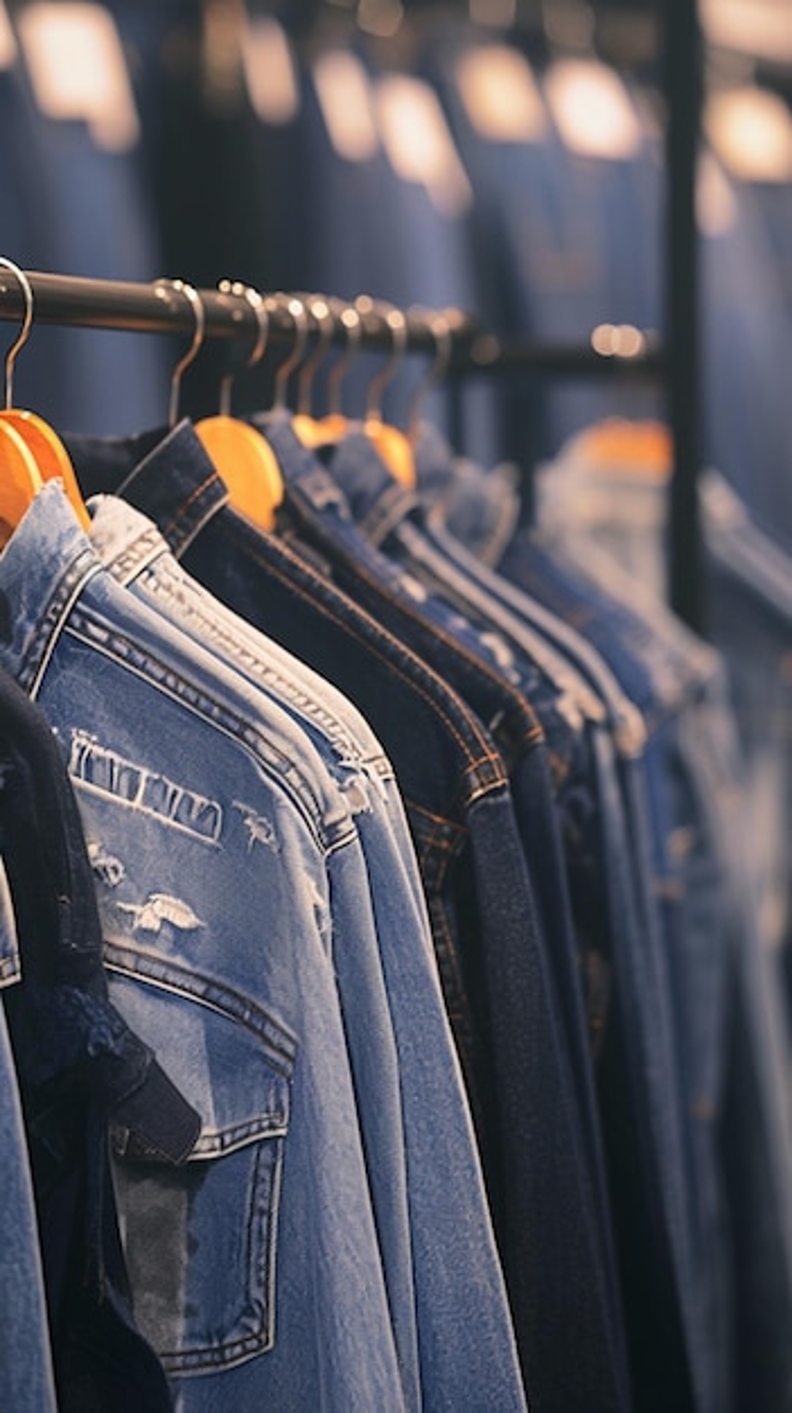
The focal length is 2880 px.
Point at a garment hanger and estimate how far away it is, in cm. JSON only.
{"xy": [242, 436], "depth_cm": 149.9}
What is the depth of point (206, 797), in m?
1.298
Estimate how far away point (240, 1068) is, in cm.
129.0
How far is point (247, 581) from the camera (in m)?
1.415
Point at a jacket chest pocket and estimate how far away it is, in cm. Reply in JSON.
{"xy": [215, 1186], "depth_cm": 129.2}
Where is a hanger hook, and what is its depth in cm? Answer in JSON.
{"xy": [195, 339], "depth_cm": 145.3}
